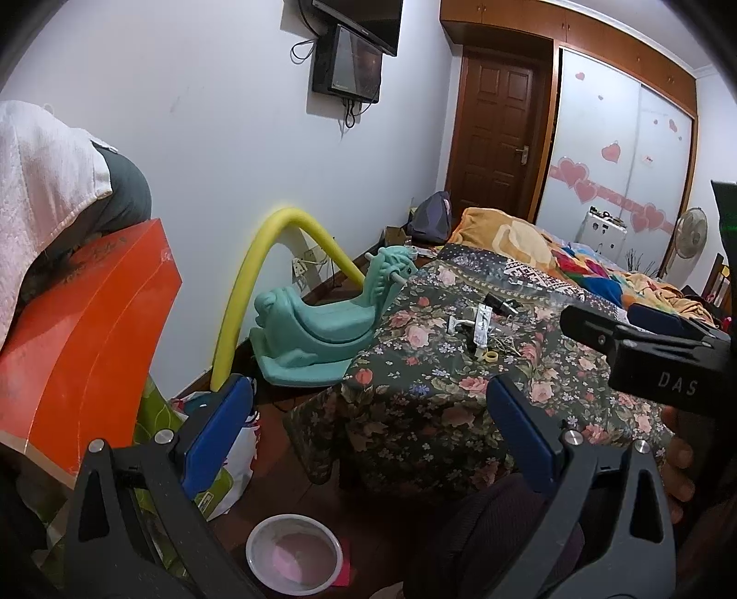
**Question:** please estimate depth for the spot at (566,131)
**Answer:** 60.8in

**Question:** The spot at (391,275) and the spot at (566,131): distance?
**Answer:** 80.6in

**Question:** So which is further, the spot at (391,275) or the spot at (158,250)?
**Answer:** the spot at (391,275)

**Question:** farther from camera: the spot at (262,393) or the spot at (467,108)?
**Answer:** the spot at (467,108)

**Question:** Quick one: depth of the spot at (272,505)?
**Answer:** 22.6in

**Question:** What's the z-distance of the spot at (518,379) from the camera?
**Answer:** 15.1in

